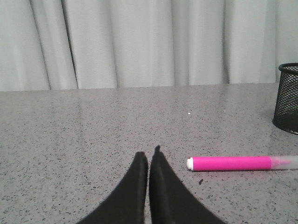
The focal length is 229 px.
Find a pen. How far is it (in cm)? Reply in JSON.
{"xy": [237, 162], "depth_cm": 27.4}
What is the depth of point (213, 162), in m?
0.274
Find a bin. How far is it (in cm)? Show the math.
Pixel: (286, 98)
Edges: (285, 63), (285, 130)
Size in pixels = 130 - 63 = 67 px
Physical size: about 11.2 cm
Distance = focal length * physical size / size in pixels = 229 * 11.2 / 67 = 38.3 cm
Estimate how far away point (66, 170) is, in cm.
28.5
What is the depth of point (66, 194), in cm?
24.6
